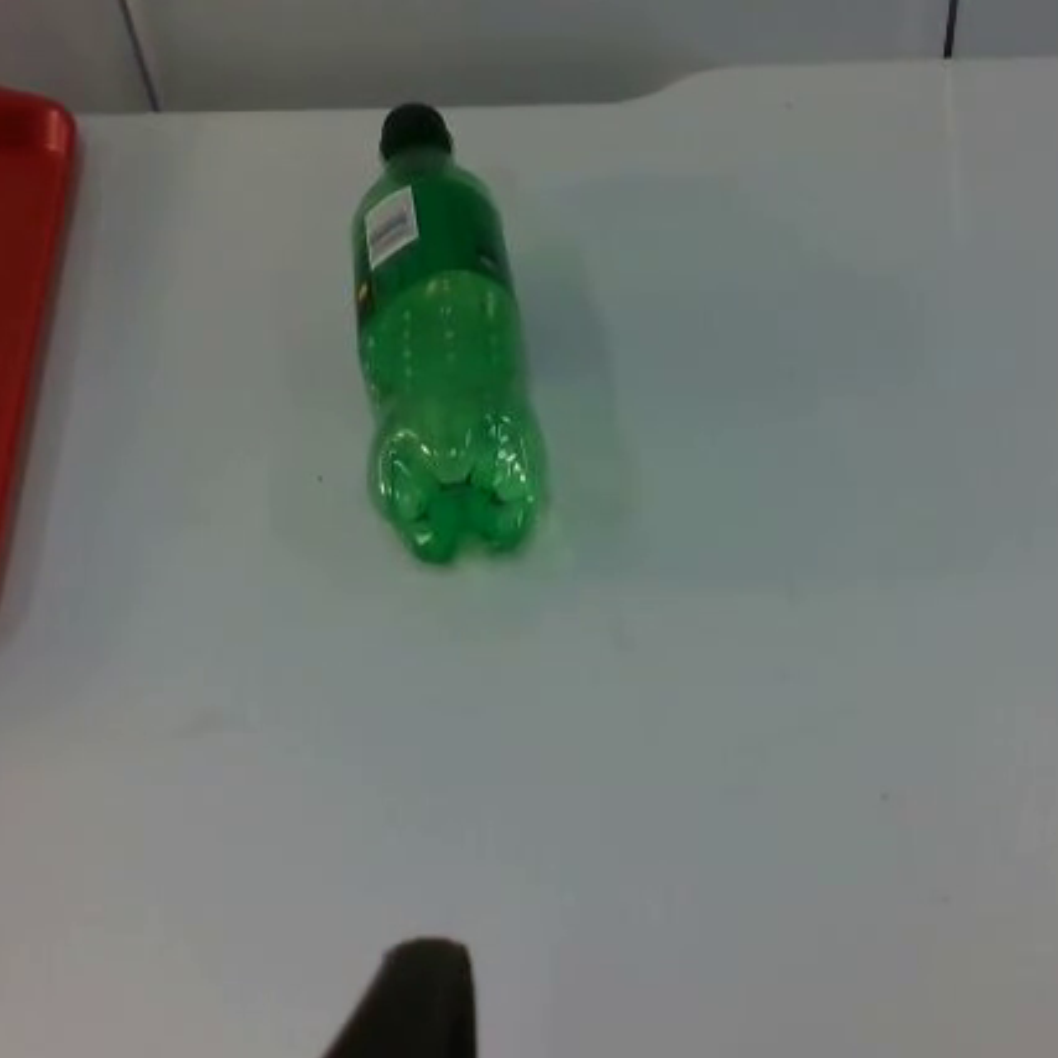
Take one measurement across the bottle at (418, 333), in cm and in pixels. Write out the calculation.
True size ≈ 5.9 cm
Edge pixels: (360, 338), (518, 325)
Size in pixels = √((518 - 360)² + (338 - 325)²) = 159 px
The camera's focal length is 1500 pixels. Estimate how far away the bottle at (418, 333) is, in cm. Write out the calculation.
Distance from the camera = focal length × true size / size in pixels = 1500 × 5.9 / 159 = 55.7 cm
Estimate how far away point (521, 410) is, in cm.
52.9
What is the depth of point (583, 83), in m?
0.760
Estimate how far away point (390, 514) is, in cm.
52.3
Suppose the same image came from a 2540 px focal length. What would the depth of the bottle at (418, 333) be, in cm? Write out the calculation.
Distance from the camera = focal length × true size / size in pixels = 2540 × 5.9 / 159 = 94.3 cm
